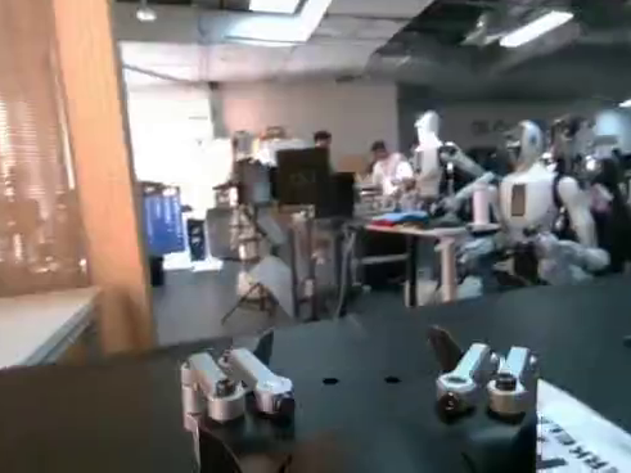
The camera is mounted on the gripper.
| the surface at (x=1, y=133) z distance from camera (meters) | 1.18 |
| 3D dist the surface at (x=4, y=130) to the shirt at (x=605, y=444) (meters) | 1.45 |
